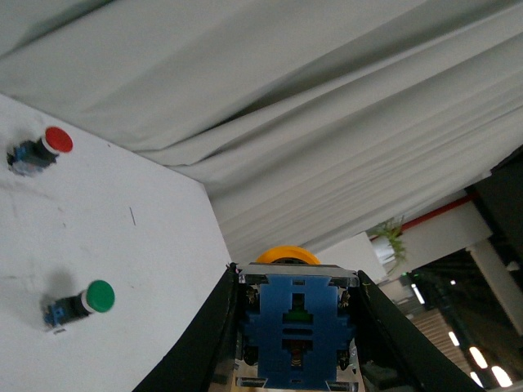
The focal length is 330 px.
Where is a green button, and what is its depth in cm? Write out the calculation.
Location: (100, 293)
Edge pixels: (89, 285), (111, 306)
Size in the image = √((111 - 89)² + (306 - 285)²) = 30 px
Real size ≈ 3.5 cm
Depth = focal length × real size / size in the image = 330 × 3.5 / 30 = 38.5 cm
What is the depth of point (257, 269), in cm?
9.2
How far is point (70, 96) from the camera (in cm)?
48.6
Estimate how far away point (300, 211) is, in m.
1.238
